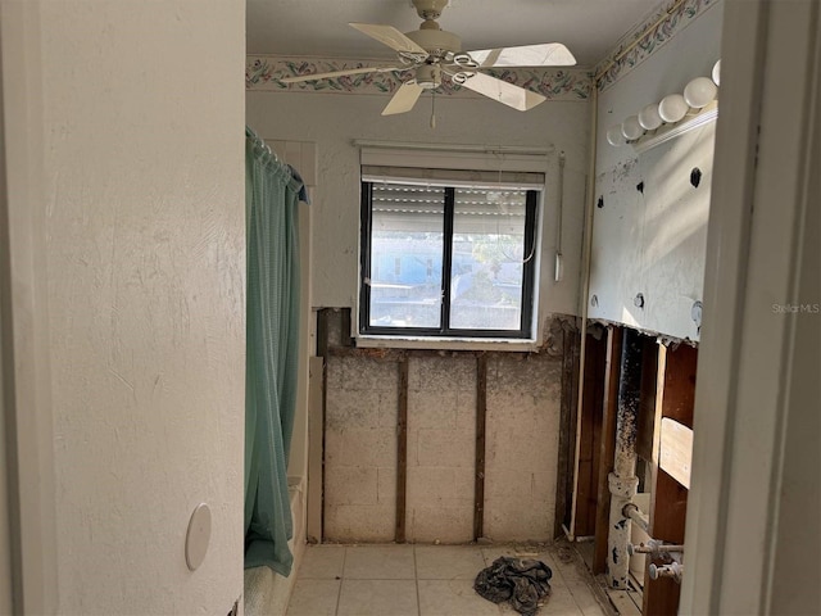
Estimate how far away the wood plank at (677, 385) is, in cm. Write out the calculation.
Edge pixels: (683, 343), (678, 422)
Real size ≈ 32.1 cm
Apparent size = sqrt((683 - 678)^2 + (422 - 343)^2) = 79 px
Focal length ≈ 500 px
Distance from the camera = focal length * real size / apparent size = 500 * 32.1 / 79 = 203.2 cm
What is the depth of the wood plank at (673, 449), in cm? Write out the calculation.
Edge pixels: (663, 417), (687, 489)
Real size ≈ 29.0 cm
Apparent size = sqrt((687 - 663)^2 + (489 - 417)^2) = 76 px
Distance from the camera = focal length * real size / apparent size = 500 * 29.0 / 76 = 190.8 cm
